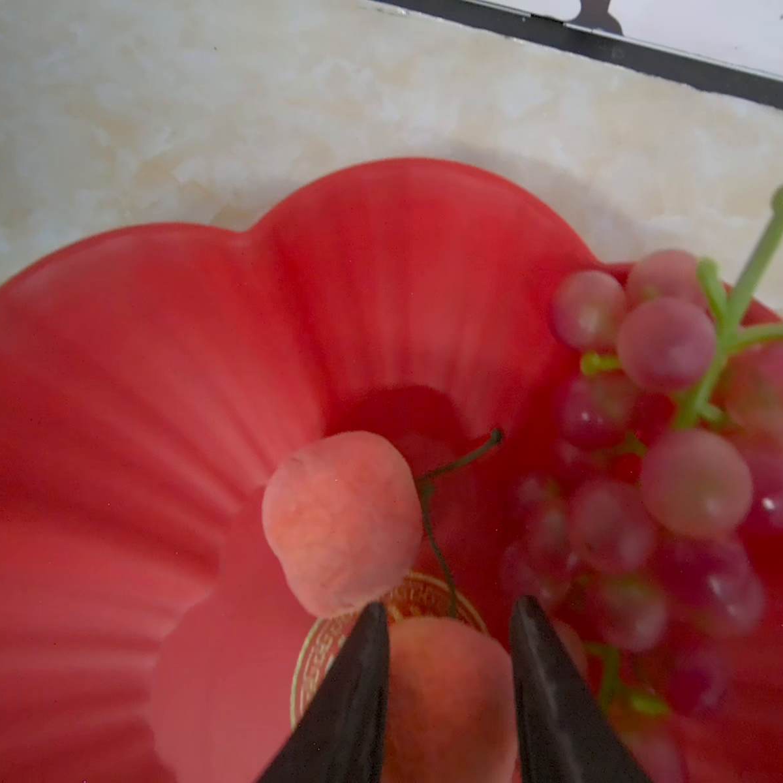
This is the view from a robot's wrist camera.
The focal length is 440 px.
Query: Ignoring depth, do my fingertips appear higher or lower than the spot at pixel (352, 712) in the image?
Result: higher
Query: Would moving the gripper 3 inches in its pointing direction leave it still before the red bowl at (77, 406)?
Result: no
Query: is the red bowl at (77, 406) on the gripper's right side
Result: no
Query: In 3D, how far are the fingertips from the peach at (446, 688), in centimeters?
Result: 1.1 centimeters
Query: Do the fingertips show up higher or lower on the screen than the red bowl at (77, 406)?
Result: lower
